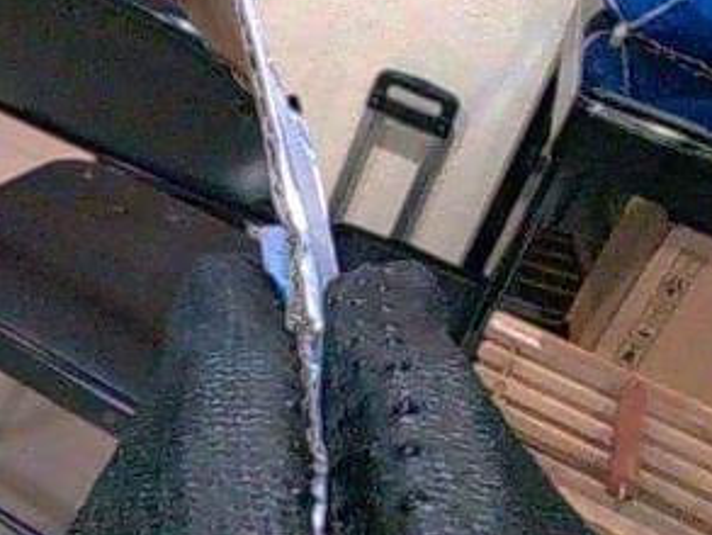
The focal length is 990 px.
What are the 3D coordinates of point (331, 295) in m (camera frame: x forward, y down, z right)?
(0.092, 0.003, -0.002)

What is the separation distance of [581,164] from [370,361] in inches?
35.48

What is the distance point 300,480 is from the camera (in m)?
0.065

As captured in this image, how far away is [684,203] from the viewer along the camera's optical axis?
0.946 m

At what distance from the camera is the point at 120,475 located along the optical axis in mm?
65

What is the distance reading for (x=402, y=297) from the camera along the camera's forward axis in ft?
0.285

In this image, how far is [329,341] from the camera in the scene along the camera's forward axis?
86 mm

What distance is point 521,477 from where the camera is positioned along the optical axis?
67 millimetres

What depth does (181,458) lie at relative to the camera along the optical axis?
6.3 cm

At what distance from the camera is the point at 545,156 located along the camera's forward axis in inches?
38.22

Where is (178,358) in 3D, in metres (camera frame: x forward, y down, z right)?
(0.075, 0.007, -0.014)

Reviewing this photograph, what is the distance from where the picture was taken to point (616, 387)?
95.0 centimetres

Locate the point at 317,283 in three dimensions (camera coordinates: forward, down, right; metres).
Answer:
(0.099, 0.001, -0.004)

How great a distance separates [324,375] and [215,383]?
1.7 cm

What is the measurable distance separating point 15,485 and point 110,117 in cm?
56.3
